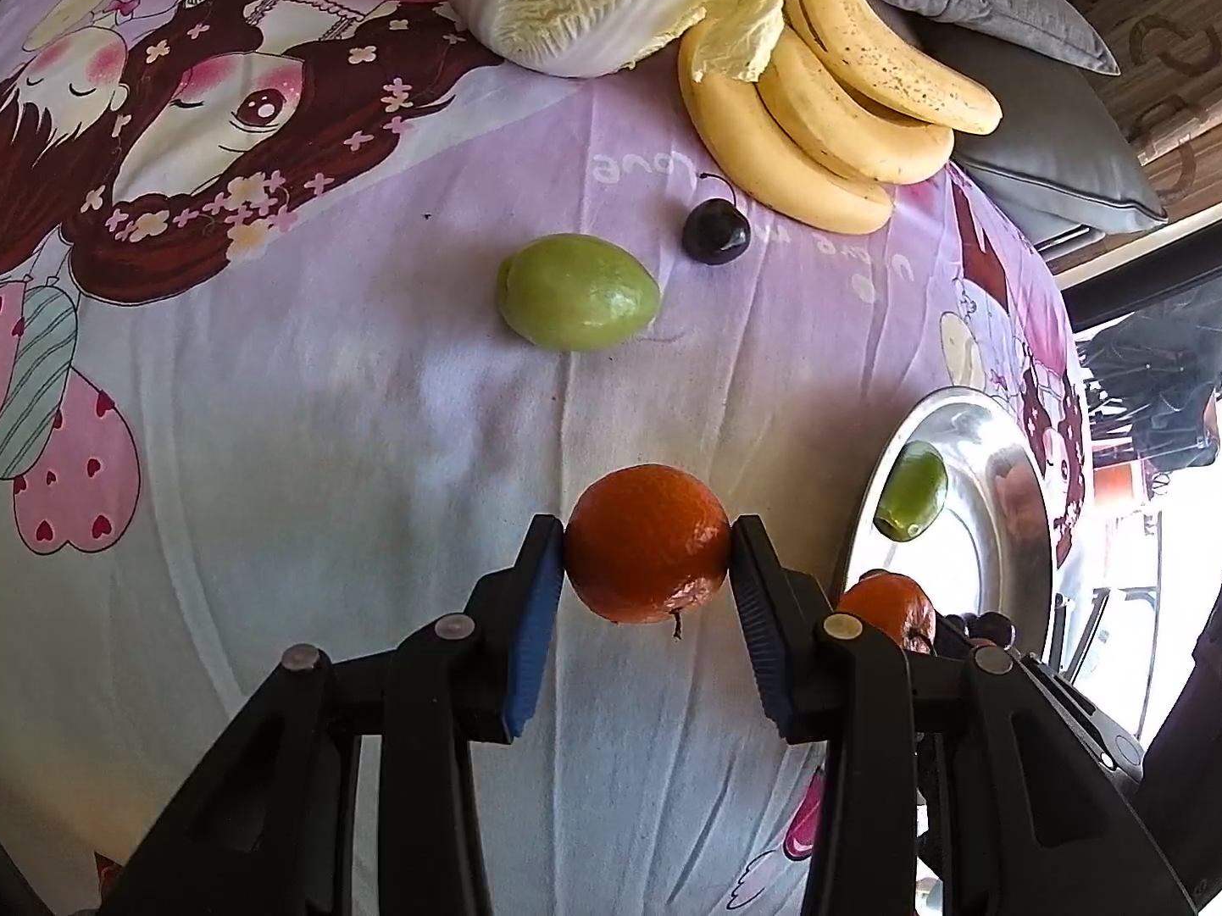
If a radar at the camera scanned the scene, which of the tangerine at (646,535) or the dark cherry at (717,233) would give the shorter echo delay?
the tangerine
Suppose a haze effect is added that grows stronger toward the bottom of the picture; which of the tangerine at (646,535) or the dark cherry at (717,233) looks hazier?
the tangerine
